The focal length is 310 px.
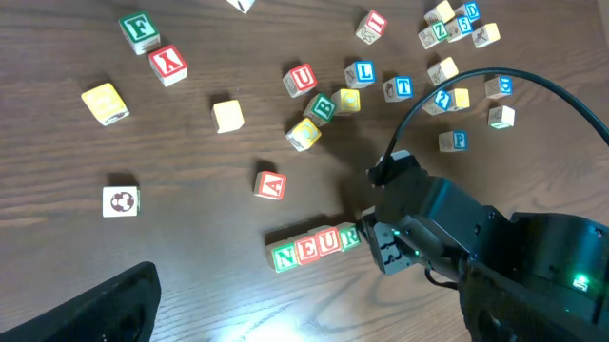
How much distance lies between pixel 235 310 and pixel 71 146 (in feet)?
0.857

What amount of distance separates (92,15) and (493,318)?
445 mm

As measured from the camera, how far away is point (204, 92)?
0.383 meters

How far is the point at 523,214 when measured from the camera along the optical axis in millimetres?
256

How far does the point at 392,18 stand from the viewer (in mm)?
506

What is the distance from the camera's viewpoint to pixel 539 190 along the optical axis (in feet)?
2.011

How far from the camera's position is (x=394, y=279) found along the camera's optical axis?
1.534ft

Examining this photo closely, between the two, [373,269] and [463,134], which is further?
[463,134]

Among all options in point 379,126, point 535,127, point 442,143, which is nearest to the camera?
point 379,126

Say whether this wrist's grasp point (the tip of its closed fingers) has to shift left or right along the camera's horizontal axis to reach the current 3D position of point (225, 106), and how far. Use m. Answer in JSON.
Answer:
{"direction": "left", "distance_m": 0.093}

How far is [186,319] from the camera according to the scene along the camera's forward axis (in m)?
0.357

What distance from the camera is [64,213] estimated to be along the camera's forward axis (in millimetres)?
320

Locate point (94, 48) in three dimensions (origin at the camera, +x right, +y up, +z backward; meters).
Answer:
(-0.237, 0.137, -0.341)

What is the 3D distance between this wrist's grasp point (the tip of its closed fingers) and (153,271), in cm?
4.7

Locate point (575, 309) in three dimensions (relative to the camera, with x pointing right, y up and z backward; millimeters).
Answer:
(167, -86, -191)

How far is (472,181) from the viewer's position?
545 millimetres

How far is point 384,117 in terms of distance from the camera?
48.3 centimetres

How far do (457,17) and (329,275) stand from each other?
0.473 metres

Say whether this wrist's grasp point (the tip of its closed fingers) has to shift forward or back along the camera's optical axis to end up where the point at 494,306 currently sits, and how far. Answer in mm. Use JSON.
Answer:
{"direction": "back", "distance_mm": 21}

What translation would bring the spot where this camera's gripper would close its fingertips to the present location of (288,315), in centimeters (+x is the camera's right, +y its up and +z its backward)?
(-2.3, -15.5, -30.7)

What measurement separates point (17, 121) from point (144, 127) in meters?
0.115

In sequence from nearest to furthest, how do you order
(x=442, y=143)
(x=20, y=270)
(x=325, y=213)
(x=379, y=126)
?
(x=20, y=270)
(x=325, y=213)
(x=379, y=126)
(x=442, y=143)

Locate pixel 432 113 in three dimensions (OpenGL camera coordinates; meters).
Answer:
(0.209, 0.096, -0.512)

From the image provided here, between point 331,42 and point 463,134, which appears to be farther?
point 463,134

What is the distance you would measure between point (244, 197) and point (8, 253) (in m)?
0.237

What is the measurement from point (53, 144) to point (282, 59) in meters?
0.284

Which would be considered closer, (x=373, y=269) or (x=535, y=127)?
(x=373, y=269)
